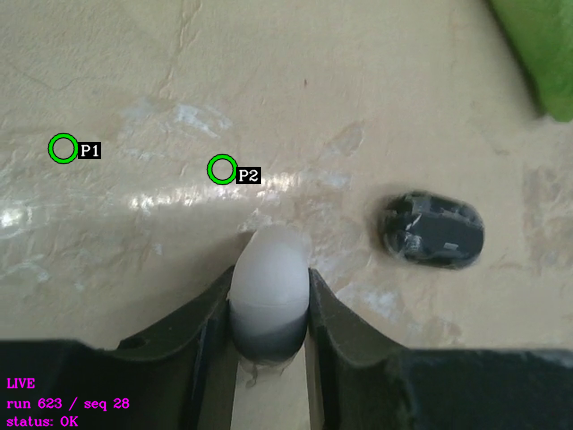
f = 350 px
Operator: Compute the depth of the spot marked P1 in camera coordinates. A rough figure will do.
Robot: Maybe 13 cm.
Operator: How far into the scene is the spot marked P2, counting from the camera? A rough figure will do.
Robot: Approximately 15 cm.
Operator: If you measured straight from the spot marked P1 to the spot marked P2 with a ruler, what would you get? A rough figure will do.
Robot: Somewhere around 6 cm.
